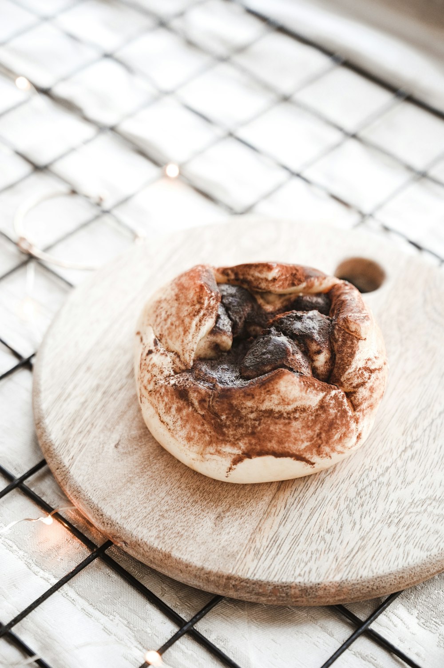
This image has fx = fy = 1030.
Need to know how much deeper the hanging hole in board at column 361, row 273 is than the chocolate filling at column 268, row 338. Use cm. Roughly is fine. Answer: about 9 cm
checking depth order, the spot at column 266, row 235 or the baked pastry at column 259, row 370 nearer the camera? Answer: the baked pastry at column 259, row 370
Camera-to-spot at column 352, row 378 range? Use cm. Roughly is fine. Answer: about 39 cm
Tell me the distance between the baked pastry at column 259, row 370 and the hanging hole in board at column 361, row 273. Use cm. Roughly is fine. Answer: about 11 cm
